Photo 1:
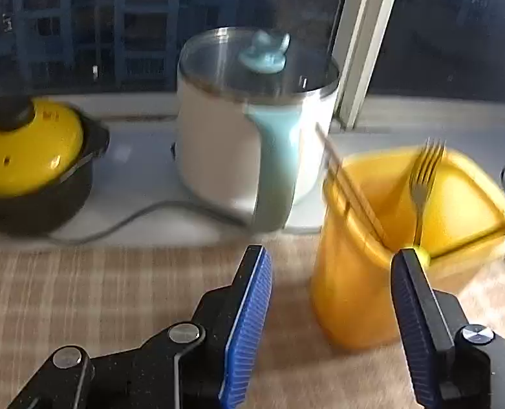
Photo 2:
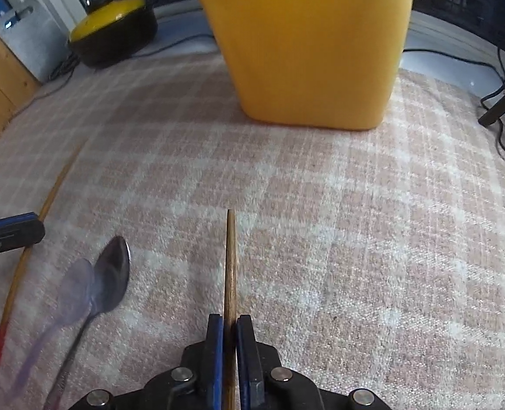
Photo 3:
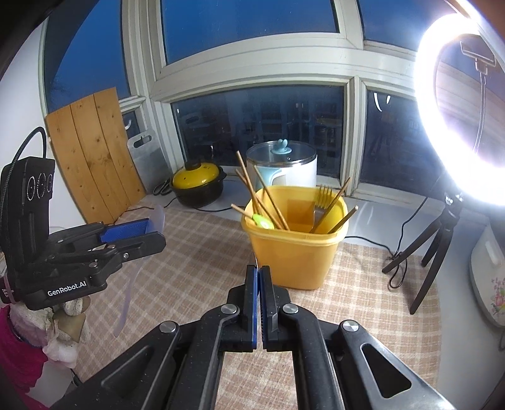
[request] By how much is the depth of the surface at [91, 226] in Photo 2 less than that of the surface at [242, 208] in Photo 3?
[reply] 0.347 metres.
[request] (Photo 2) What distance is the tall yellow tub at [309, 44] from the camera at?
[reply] About 0.136 metres.
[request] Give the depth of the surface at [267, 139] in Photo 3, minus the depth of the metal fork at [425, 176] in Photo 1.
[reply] 0.287 metres.
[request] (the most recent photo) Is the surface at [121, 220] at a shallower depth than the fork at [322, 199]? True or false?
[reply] False.
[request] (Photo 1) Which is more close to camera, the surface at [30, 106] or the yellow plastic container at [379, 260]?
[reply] The yellow plastic container at [379, 260].
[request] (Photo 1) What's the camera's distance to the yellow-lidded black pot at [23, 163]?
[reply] About 0.329 metres.
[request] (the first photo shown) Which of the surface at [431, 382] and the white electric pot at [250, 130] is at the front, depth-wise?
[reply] The surface at [431, 382].
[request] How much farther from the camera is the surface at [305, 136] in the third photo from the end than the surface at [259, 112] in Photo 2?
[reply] 0.166 metres.
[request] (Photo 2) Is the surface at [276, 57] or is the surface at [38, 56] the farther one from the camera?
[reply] The surface at [38, 56].
